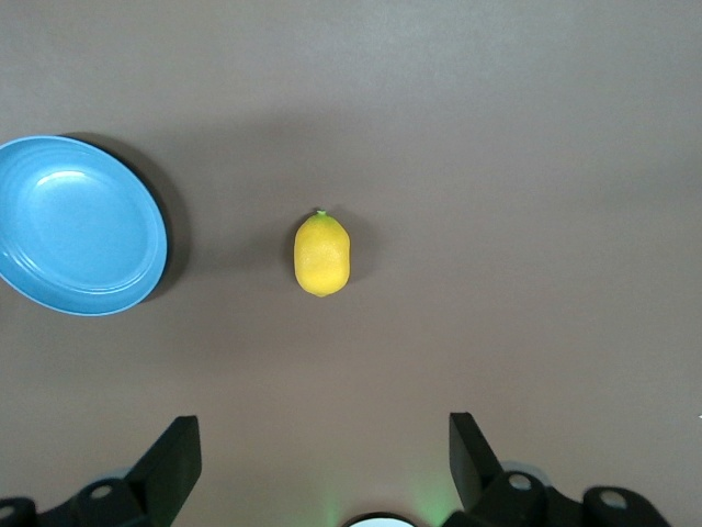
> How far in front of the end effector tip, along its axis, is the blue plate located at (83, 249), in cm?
31.4 cm ahead.
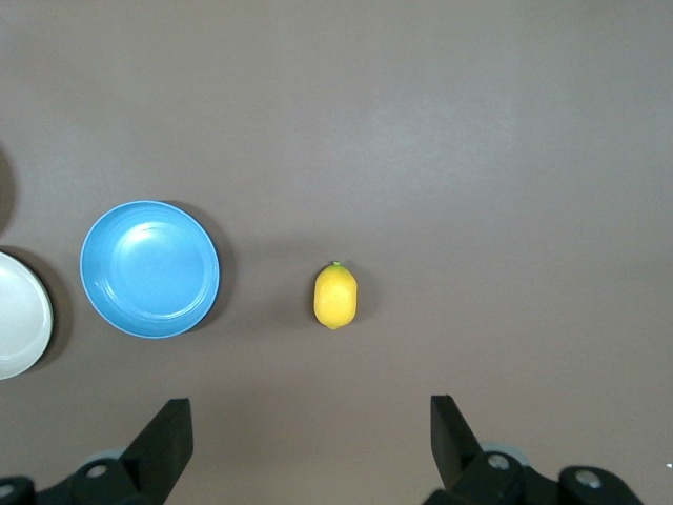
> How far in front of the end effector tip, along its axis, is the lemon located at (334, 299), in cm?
37.1 cm ahead.
